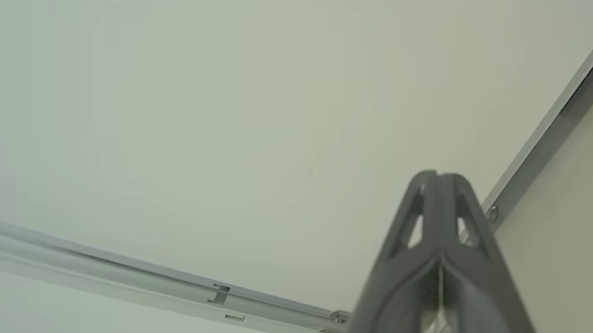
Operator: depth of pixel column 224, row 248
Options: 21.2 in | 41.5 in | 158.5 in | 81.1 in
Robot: 41.5 in
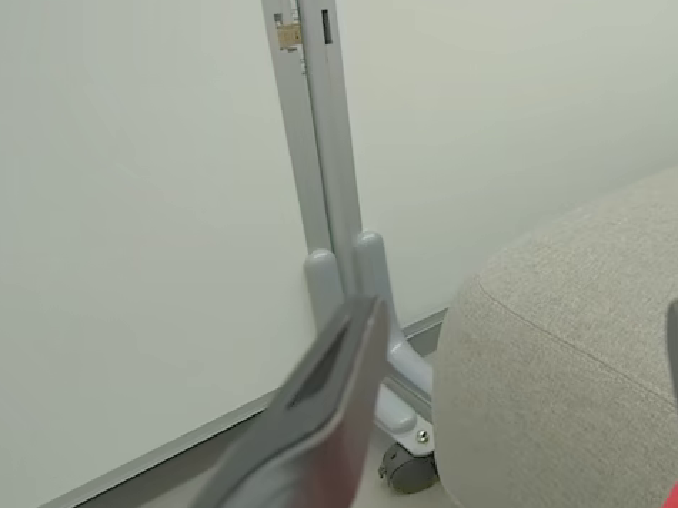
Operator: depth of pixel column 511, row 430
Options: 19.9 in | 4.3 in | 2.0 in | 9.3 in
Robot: 19.9 in
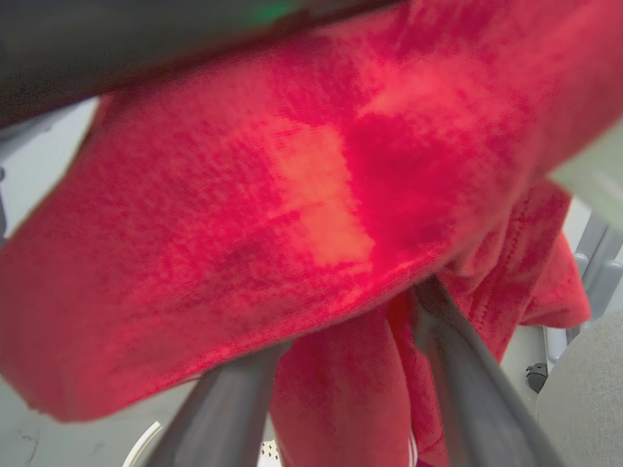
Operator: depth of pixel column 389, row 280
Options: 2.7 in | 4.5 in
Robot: 2.7 in
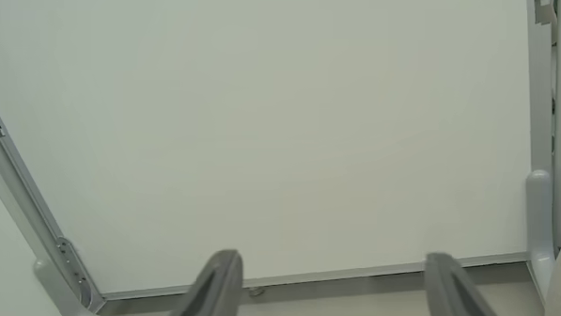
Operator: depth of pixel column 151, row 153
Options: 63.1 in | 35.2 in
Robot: 35.2 in
